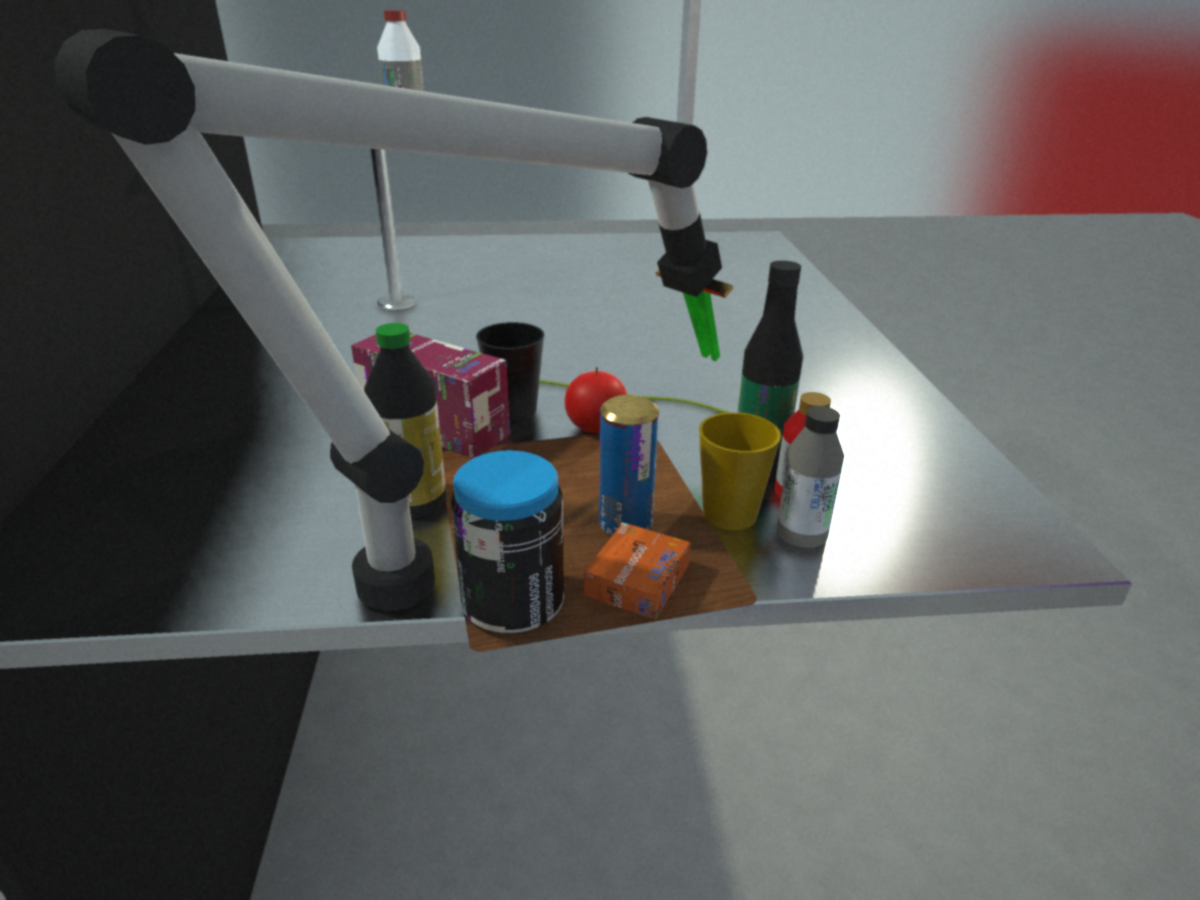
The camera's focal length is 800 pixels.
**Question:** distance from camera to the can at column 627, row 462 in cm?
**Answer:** 73 cm

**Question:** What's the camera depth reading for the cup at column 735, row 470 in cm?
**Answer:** 75 cm

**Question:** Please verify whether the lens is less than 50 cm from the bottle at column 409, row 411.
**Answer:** No

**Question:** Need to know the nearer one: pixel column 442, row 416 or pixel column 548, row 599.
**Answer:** Pixel column 548, row 599

